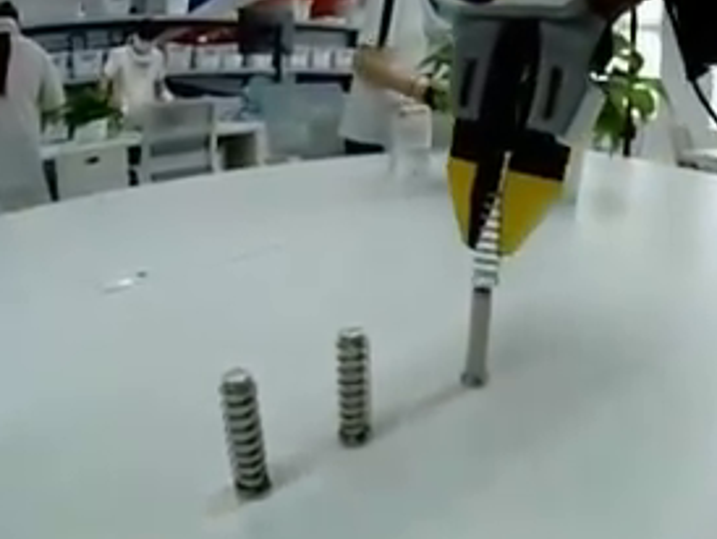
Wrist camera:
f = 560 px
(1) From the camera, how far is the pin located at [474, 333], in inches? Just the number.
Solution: 12.2
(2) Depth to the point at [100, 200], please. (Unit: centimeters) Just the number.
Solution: 95.9
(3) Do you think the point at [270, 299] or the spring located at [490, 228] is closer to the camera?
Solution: spring located at [490, 228]
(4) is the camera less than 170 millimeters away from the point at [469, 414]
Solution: No
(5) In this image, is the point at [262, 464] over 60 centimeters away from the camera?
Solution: No
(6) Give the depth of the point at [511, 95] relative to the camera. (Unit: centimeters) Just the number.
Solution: 27.6
